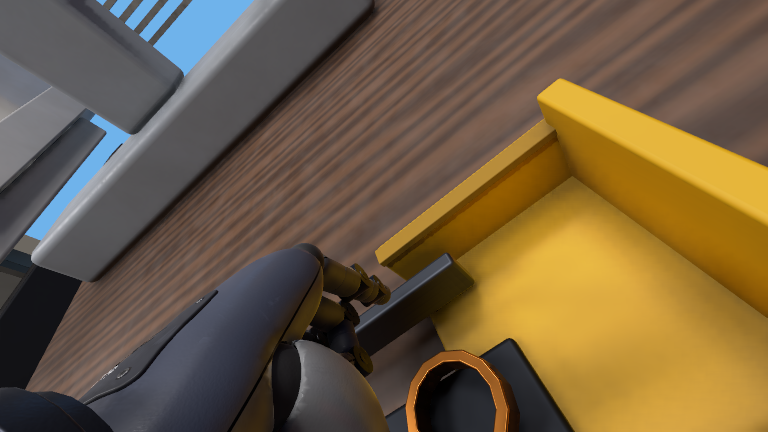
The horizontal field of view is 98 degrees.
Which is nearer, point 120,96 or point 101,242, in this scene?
point 120,96

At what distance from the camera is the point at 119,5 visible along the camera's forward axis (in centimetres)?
338.1

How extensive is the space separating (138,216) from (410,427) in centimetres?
103.8

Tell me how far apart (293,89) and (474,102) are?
24.30 inches

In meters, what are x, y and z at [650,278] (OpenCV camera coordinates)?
(0.161, 0.038, 0.202)

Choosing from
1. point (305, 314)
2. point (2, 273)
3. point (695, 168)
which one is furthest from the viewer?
point (2, 273)

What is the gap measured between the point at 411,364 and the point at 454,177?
0.625 feet

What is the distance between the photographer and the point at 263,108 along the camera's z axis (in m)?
0.87

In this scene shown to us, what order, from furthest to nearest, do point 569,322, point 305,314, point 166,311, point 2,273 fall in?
point 2,273 → point 166,311 → point 569,322 → point 305,314

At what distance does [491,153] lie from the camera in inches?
13.54

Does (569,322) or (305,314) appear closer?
(305,314)

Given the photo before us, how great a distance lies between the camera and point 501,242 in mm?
274

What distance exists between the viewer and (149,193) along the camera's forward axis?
922 mm

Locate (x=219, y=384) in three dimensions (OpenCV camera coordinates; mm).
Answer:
(-36, 36, 72)

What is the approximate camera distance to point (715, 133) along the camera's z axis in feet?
0.75

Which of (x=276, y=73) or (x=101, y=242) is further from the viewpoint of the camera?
(x=101, y=242)

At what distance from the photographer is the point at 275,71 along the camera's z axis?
2.709 ft

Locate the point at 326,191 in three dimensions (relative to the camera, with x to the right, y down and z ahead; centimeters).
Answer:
(-8.7, -3.7, 50.5)

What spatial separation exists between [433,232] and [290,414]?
19.2 centimetres

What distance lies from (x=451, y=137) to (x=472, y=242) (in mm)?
161

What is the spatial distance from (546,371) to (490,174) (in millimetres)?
134

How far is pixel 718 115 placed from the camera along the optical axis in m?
0.23

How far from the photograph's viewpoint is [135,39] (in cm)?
86.7
